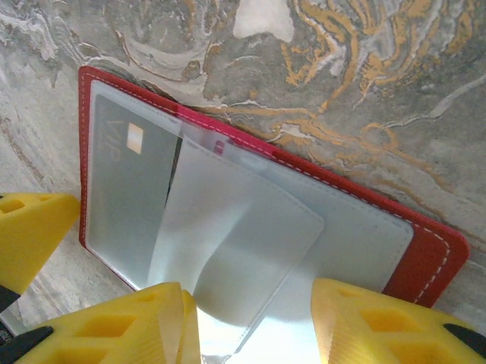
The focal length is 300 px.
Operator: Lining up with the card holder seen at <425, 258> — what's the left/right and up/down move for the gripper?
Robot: Jog 0.048 metres right and 0.020 metres up.
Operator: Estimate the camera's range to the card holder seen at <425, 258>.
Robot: The card holder seen at <425, 258> sits about 0.079 metres away.
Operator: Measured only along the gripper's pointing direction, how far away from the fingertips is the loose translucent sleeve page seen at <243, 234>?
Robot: 0.021 metres in the pointing direction.
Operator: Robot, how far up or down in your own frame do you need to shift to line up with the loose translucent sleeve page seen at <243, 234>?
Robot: Roughly 0.008 metres up.
